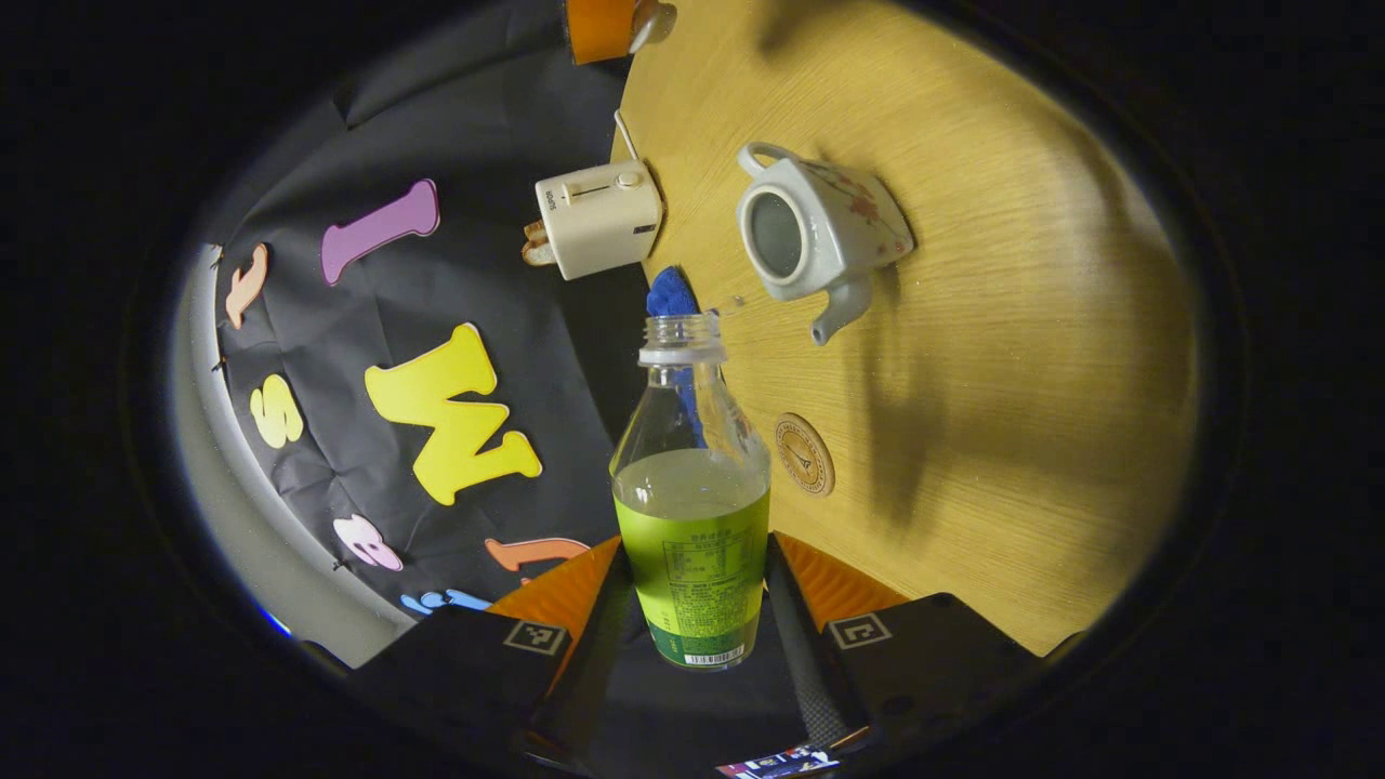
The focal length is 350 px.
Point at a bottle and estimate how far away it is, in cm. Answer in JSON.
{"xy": [689, 463], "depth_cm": 10.1}
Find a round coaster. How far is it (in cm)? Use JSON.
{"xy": [801, 445], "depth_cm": 27.8}
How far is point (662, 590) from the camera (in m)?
0.104
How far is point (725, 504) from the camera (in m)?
0.098
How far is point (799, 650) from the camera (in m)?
0.064
